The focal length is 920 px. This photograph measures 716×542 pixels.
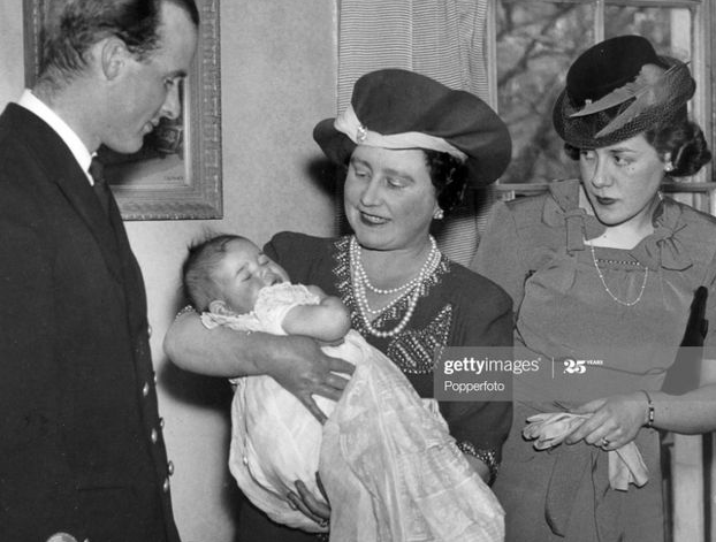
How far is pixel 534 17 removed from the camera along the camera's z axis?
274 centimetres

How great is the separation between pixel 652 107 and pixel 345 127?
0.60m

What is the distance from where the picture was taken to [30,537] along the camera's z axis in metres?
1.13

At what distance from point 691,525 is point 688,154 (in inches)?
61.4

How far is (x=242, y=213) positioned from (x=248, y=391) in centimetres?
108

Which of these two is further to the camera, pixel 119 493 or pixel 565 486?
pixel 565 486

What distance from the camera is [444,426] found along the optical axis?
1.53 meters

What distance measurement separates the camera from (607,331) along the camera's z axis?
182 centimetres

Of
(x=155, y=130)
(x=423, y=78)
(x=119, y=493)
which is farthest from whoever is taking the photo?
(x=155, y=130)

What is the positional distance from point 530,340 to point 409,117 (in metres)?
0.54

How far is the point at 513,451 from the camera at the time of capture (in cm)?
184

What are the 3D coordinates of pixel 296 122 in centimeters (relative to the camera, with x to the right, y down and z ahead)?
(-17, -41, 256)

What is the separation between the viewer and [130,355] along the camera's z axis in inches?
50.8

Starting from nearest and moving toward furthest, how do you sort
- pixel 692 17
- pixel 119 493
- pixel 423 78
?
1. pixel 119 493
2. pixel 423 78
3. pixel 692 17

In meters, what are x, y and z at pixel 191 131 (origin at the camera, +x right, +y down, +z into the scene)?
(-0.44, -0.37, 2.45)

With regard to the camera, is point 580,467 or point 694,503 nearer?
point 580,467

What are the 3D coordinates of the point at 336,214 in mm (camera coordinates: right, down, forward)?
(-60, -158, 2581)

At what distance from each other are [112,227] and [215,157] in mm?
1140

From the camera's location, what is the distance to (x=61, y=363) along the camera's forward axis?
119cm

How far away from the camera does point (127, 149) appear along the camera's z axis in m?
1.33

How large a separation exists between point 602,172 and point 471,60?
0.86 meters

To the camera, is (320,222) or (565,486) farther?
(320,222)

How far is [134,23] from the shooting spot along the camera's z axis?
124 centimetres
